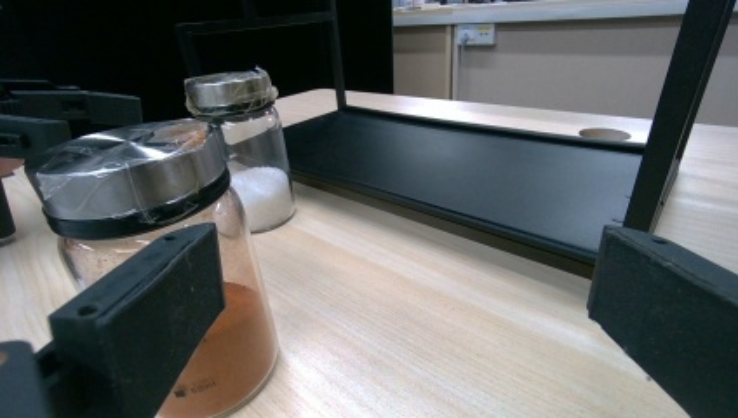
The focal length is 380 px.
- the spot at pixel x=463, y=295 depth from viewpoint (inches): 8
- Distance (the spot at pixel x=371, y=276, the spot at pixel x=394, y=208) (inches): 3
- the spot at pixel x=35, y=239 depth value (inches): 11
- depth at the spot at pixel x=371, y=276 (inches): 9
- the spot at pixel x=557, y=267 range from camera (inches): 8
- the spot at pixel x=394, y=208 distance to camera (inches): 12
